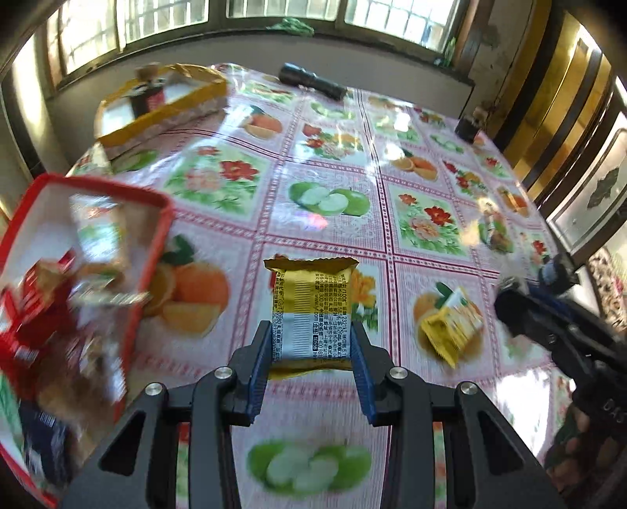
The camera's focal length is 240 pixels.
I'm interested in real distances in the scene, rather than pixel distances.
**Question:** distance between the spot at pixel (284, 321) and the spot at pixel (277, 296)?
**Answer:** roughly 0.5 inches

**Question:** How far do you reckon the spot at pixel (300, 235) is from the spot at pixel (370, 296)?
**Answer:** roughly 3.2 inches

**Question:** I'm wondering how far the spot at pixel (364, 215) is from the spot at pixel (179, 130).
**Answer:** roughly 9.7 inches

